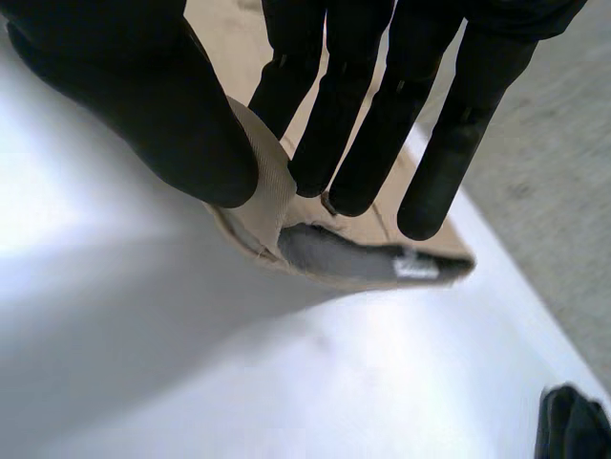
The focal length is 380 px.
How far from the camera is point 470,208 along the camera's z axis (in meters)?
0.614

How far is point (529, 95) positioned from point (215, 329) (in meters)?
0.594

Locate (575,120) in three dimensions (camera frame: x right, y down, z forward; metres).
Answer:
(0.394, -0.152, 0.538)

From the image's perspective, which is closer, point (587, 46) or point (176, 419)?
point (176, 419)

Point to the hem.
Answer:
[262,205]

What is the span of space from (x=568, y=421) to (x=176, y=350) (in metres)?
0.362

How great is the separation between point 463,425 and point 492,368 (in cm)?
10.0

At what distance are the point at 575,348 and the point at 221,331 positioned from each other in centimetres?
61.3

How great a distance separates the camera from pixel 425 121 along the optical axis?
671 mm

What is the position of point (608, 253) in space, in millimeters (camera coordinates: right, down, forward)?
(441, 40, 536)

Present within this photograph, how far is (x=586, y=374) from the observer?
547mm

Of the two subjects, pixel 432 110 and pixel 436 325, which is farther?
pixel 432 110

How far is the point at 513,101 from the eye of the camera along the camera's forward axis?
0.581 metres

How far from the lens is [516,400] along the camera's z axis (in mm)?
360

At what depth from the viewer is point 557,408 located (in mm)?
362

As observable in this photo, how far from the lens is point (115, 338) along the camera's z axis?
0.545 feet

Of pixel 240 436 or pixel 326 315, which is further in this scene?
pixel 326 315

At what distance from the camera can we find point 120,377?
159 mm
